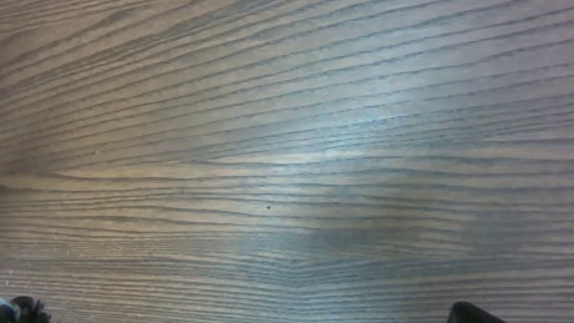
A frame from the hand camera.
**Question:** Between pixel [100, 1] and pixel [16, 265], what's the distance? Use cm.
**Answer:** Roughly 23.3cm.

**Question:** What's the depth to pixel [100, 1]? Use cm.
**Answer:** 30.6cm or so.

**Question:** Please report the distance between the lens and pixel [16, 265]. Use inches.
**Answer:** 12.9in, roughly.

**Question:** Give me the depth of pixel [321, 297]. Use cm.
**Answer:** Somewhere near 27.5cm.

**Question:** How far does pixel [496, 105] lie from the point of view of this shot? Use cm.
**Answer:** It's 25.3cm away.

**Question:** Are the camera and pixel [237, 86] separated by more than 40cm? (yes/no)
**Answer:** No

